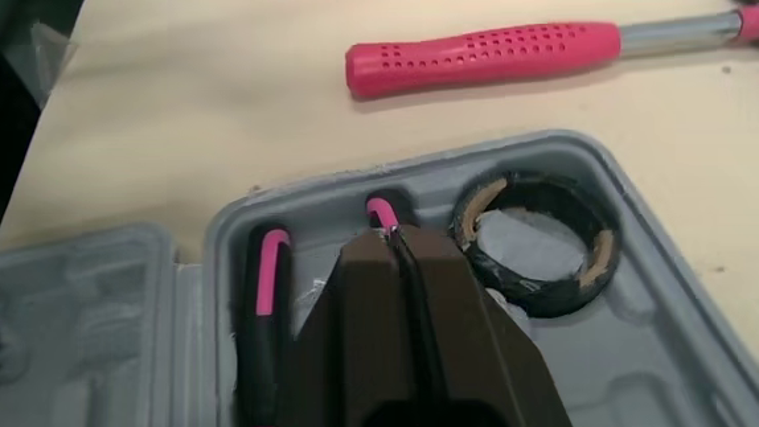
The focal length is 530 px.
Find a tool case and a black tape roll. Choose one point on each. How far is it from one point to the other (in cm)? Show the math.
Tool case: pixel (105, 407), depth ≈ 14.0 cm
Black tape roll: pixel (552, 196), depth ≈ 16.1 cm
Offset across the image ≈ 14.0 cm
Depth offset = 16.1 - 14.0 = 2.1 cm
Straight-line distance = sqrt(offset across the image^2 + depth offset^2) = sqrt(14.0^2 + 2.1^2) = 14.2 cm
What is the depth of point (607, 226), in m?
0.150
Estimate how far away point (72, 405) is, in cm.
14.2
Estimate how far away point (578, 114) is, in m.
0.204
